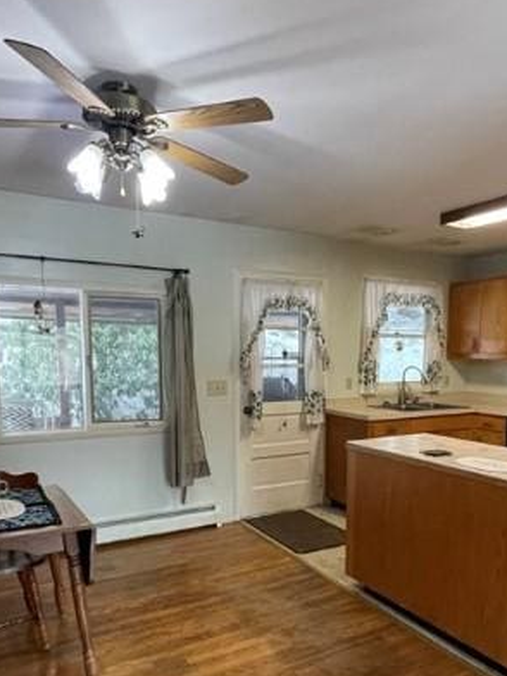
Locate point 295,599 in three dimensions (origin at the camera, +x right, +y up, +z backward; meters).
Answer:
(0.25, -1.55, -2.96)

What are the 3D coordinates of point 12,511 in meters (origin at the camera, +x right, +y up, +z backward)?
(-1.01, -0.75, -2.28)

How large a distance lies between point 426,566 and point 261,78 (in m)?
2.30

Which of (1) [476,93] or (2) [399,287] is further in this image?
(2) [399,287]

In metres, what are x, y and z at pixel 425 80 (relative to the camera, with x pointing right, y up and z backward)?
(0.65, 0.93, -2.11)

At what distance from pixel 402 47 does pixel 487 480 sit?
1.70m

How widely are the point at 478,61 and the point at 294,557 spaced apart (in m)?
3.01

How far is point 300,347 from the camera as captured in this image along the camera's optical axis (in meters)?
4.78

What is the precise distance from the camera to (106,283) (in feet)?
13.2

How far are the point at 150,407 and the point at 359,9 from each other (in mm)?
3076

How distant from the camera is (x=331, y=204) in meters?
3.80

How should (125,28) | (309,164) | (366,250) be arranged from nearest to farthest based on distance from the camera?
(125,28), (309,164), (366,250)

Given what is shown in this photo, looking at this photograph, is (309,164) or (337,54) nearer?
(337,54)

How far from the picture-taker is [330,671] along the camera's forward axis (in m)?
2.24

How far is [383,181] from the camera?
10.8ft

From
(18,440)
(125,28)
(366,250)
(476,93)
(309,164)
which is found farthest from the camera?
(366,250)

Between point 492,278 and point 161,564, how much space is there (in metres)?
4.02

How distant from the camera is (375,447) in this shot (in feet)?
9.59

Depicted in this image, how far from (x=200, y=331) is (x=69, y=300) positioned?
96 centimetres

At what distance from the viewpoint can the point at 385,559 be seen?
281 centimetres

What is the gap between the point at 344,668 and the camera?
2256 millimetres

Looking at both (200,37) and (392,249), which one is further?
(392,249)

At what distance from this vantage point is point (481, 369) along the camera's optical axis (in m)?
5.57
